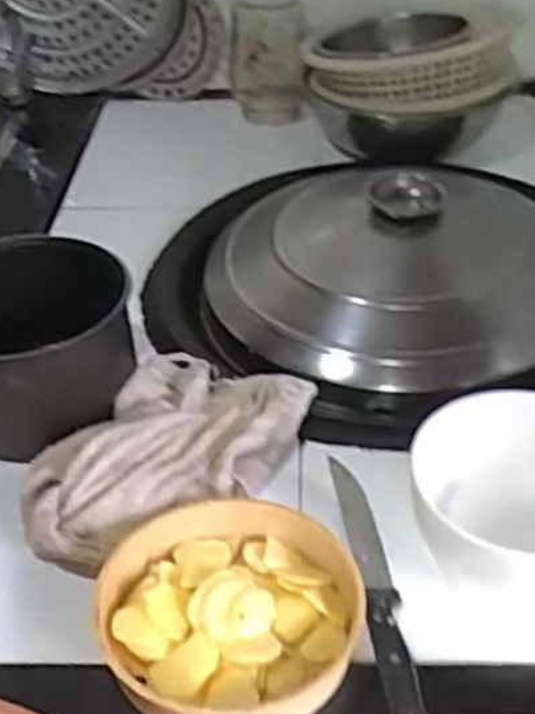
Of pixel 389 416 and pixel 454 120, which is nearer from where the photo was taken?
pixel 389 416

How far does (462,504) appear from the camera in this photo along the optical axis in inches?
23.52

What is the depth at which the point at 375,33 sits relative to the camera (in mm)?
1091

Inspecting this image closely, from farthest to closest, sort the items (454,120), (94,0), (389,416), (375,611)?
(94,0)
(454,120)
(389,416)
(375,611)

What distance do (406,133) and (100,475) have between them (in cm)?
60.6

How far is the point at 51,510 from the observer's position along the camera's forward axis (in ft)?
1.831

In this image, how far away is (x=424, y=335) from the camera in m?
0.705

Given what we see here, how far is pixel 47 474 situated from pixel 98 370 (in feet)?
0.489

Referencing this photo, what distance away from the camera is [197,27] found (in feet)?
3.785

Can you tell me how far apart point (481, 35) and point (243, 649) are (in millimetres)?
774

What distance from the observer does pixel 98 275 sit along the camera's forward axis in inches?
26.77

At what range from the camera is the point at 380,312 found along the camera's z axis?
72.7cm

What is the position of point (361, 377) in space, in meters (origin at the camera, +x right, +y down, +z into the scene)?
(0.081, 0.020, 0.705)

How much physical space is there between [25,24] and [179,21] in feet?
0.664

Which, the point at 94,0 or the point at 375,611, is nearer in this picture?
the point at 375,611

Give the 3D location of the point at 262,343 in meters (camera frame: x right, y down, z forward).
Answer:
(-0.004, -0.009, 0.749)

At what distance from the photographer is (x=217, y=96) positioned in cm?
120.8

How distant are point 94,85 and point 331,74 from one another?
0.383 meters

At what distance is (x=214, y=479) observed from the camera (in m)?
0.583

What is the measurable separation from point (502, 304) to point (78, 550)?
16.82 inches

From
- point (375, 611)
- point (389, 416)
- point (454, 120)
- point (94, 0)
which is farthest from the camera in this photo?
point (94, 0)

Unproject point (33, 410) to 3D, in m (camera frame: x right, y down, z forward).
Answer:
(-0.207, 0.051, 0.744)
